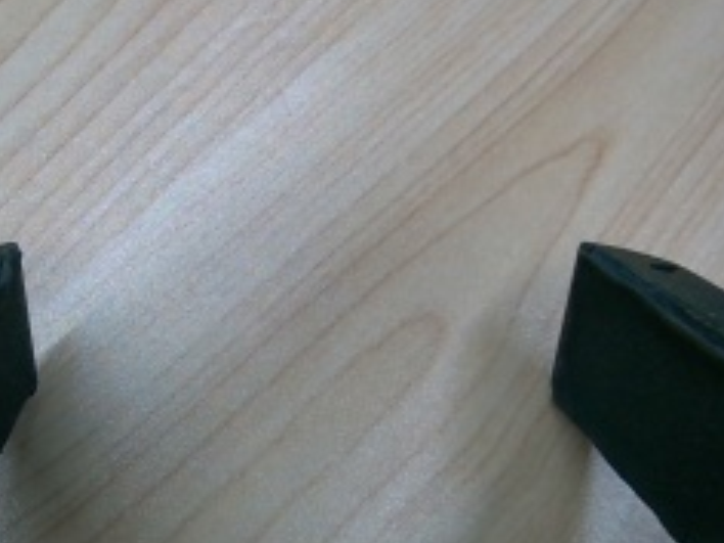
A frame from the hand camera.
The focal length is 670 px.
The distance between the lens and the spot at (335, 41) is 13 centimetres.
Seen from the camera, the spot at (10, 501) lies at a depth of 9 centimetres.
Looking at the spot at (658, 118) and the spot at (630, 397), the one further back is the spot at (658, 118).
